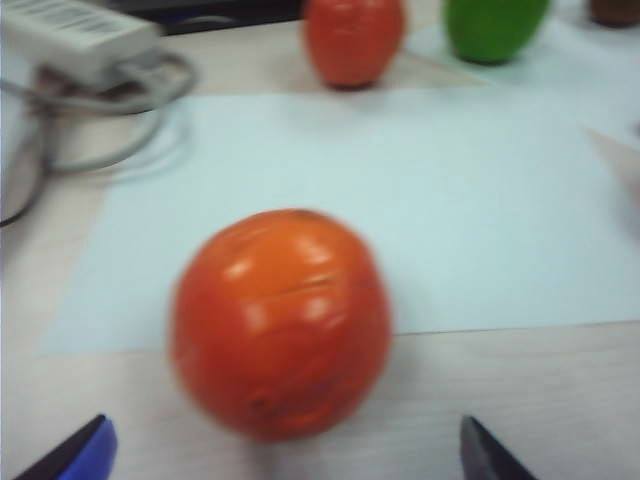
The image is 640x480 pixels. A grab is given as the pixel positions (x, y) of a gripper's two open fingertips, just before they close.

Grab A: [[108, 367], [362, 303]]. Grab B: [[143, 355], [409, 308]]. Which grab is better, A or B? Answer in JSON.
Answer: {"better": "B", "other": "finger_hits_object"}

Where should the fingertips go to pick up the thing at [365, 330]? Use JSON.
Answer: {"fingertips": [[140, 360], [411, 306]]}

